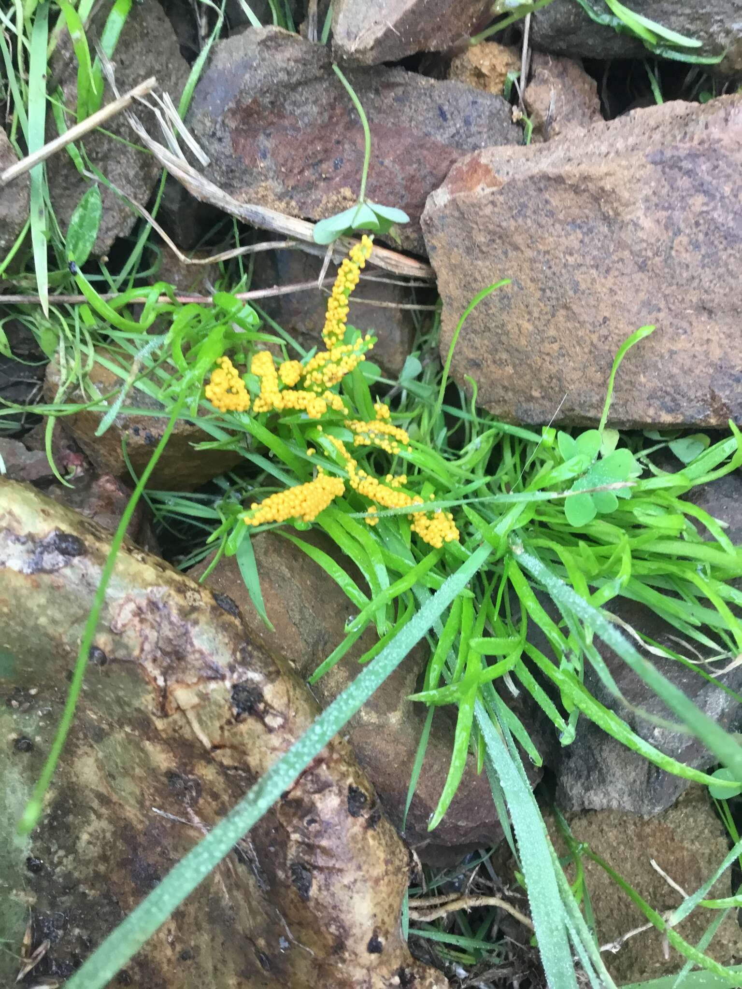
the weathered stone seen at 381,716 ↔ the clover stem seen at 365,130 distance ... 13.7cm
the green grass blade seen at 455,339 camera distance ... 21.0cm
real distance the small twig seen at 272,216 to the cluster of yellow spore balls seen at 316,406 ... 5.4cm
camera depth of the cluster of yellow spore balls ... 19.0cm
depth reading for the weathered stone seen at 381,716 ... 20.8cm
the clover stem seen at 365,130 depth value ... 20.5cm
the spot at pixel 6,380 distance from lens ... 22.6cm
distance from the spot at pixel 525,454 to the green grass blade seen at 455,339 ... 3.8cm
